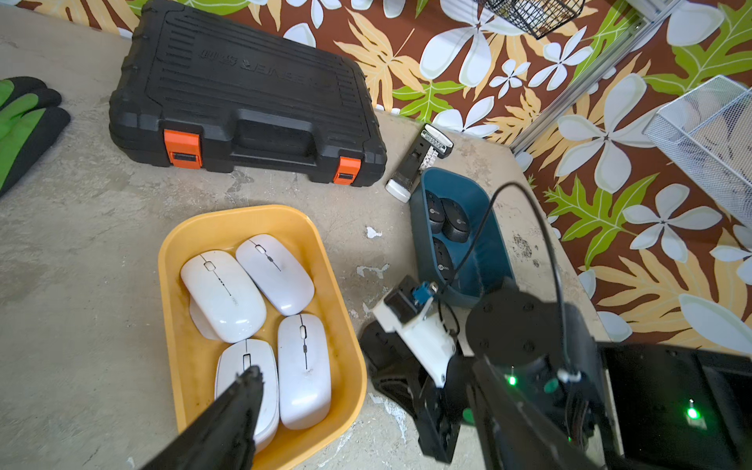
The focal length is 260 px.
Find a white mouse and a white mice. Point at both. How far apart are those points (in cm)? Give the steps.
White mouse: at (301, 337), depth ~ 30.8 cm
White mice: at (267, 261), depth ~ 33.1 cm
Offset across the image ~ 9.4 cm
Depth offset = 33.1 - 30.8 = 2.3 cm
Distance = sqrt(offset across the image**2 + depth offset**2) = sqrt(9.4**2 + 2.3**2) = 9.7 cm
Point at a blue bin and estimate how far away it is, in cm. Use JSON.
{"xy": [487, 268], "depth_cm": 49.5}
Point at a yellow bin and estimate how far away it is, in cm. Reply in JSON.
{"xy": [215, 230], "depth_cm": 31.1}
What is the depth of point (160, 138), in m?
0.319
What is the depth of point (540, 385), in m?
0.158
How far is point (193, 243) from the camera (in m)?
0.300
